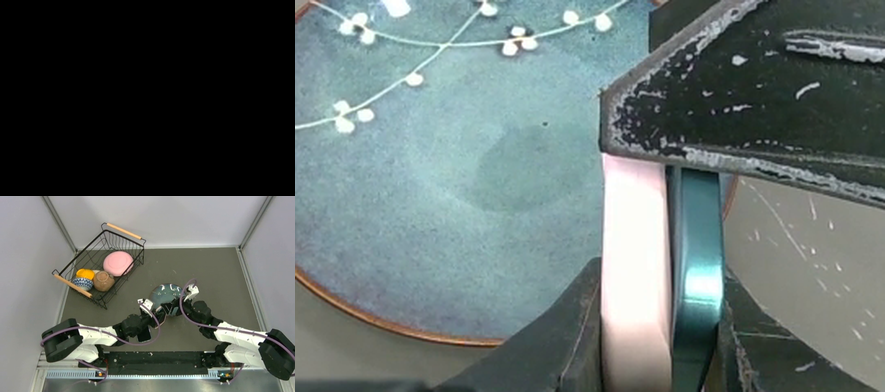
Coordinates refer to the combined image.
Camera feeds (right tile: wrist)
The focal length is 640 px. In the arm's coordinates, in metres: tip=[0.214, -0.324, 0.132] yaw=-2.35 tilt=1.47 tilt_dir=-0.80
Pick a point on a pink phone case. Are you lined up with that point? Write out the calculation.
Pink phone case: pixel (634, 341)
Going straight down, the gripper lands at: (659, 274)
Error right in the picture ≈ -0.009 m
Error up in the picture ≈ -0.029 m
Picture right, in the arm's axes = (cos(yaw), sin(yaw)) = (cos(-2.35), sin(-2.35)) = (-0.703, -0.711)
Picture up, in the arm's axes = (-sin(yaw), cos(yaw)) = (0.711, -0.703)
Move = error right × picture right + error up × picture up = -0.009 × (-0.703, -0.711) + (-0.029) × (0.711, -0.703) = (-0.014, 0.027) m
New position = tip + move = (0.214, -0.324) + (-0.014, 0.027) = (0.200, -0.297) m
Length of the move = √((-0.014)² + 0.027²) = 0.030 m
Lined up (within 0.02 m)? 0.030 ≥ 0.02, so no
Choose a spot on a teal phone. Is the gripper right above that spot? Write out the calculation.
Teal phone: pixel (696, 273)
Going straight down, the gripper lands at: (659, 274)
Error right in the picture ≈ 0.000 m
Error up in the picture ≈ -0.020 m
Picture right, in the arm's axes = (cos(yaw), sin(yaw)) = (cos(-2.35), sin(-2.35)) = (-0.703, -0.711)
Picture up, in the arm's axes = (-sin(yaw), cos(yaw)) = (0.711, -0.703)
Move = error right × picture right + error up × picture up = 0.000 × (-0.703, -0.711) + (-0.020) × (0.711, -0.703) = (-0.014, 0.014) m
New position = tip + move = (0.214, -0.324) + (-0.014, 0.014) = (0.200, -0.310) m
Length of the move = √((-0.014)² + 0.014²) = 0.01980 m
Lined up (within 0.02 m)? 0.01980 < 0.02, so yes
